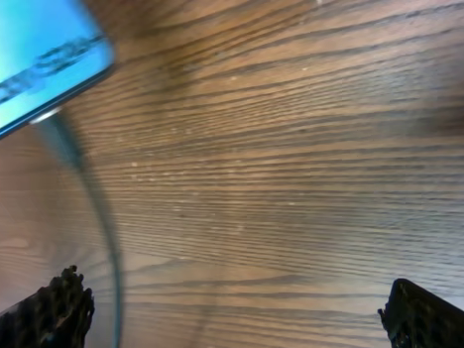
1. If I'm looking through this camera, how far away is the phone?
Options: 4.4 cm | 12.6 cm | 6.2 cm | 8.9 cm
12.6 cm
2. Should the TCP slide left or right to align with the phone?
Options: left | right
left
